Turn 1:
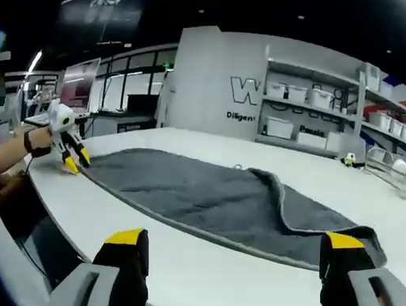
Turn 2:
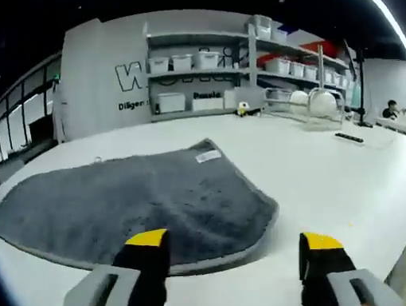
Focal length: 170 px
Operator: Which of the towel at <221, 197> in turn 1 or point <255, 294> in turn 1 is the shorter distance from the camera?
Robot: point <255, 294> in turn 1
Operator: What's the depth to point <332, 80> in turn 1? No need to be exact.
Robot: 184 cm
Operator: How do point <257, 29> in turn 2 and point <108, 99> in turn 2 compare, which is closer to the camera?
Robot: point <257, 29> in turn 2
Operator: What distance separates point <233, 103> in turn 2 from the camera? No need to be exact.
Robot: 246 cm
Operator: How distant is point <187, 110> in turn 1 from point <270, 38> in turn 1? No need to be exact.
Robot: 205 cm
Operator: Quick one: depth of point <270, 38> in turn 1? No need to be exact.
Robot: 237 cm
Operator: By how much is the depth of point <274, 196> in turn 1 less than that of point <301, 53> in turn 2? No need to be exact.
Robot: 213 cm
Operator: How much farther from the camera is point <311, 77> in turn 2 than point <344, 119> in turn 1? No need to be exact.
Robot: 41 cm
